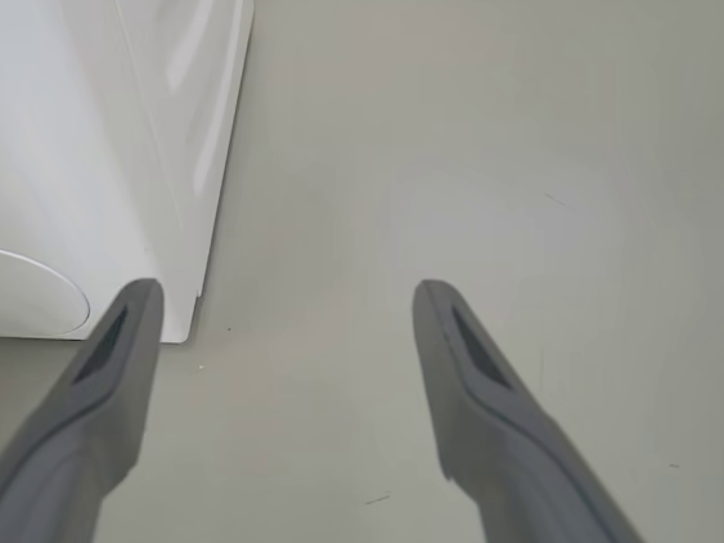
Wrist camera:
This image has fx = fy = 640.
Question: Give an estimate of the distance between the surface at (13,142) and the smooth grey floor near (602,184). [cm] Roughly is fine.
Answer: about 43 cm

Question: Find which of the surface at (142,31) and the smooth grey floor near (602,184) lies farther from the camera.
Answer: the smooth grey floor near (602,184)

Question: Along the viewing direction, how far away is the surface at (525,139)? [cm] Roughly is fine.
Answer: about 56 cm

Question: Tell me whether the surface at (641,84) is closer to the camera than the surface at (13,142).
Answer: no

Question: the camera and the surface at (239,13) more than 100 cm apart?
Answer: no

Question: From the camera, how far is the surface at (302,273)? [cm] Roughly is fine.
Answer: about 47 cm

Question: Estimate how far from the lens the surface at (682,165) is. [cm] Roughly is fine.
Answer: about 54 cm

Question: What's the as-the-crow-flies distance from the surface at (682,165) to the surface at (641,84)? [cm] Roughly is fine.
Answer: about 10 cm

